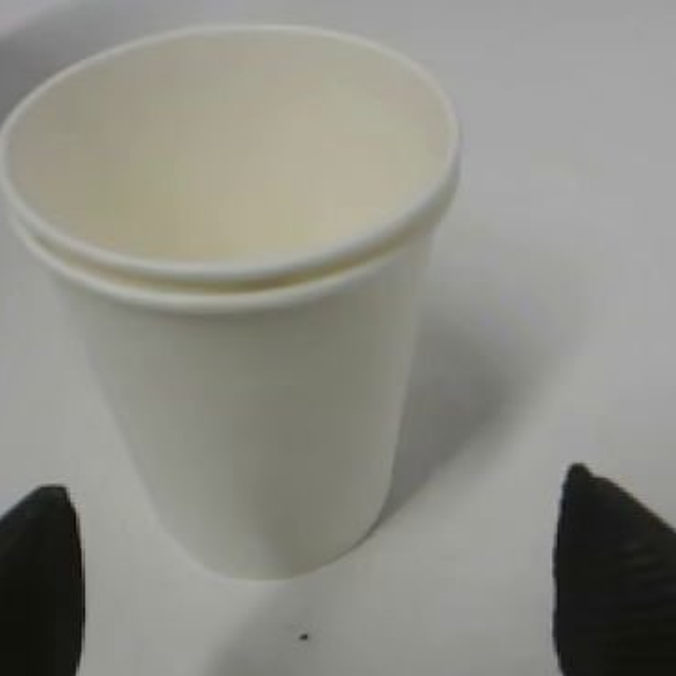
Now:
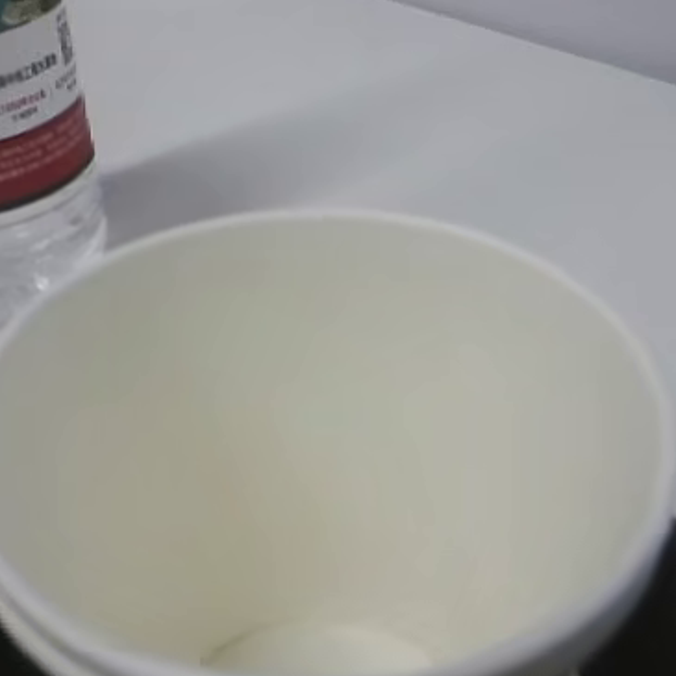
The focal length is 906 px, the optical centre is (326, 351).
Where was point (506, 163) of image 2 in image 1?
[301, 12]
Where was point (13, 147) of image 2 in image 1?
out of view
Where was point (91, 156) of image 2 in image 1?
out of view
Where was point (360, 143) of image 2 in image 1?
[173, 9]
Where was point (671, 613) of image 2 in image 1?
on the gripper
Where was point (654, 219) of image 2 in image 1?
[423, 41]
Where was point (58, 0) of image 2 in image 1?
out of view
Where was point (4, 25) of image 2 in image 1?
out of view
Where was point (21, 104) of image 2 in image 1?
out of view
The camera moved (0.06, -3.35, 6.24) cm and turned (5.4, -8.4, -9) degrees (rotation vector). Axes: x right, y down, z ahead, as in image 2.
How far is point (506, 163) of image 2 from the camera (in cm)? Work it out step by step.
Match in image 1: (301, 12)
Lens distortion: small
With the camera's turn undone = (301, 12) rotated by (-5.4, 8.4, 9) degrees = (479, 114)
Shift in y = 114 - 163 = -49 px
Pixels from centre = 114 - 351 = -237 px
Depth = (focal length * move down - pixels from centre * move ahead) / shift = (906 * (-3.35) - (-237) * 6.24) / (-49) = (-3035.1 - (-1478.88)) / (-49) = -1556.22 / (-49) = 31.8 cm
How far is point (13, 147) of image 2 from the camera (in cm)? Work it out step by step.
Match in image 1: out of view, so can't triangulate
Depth ~ 22.1 cm
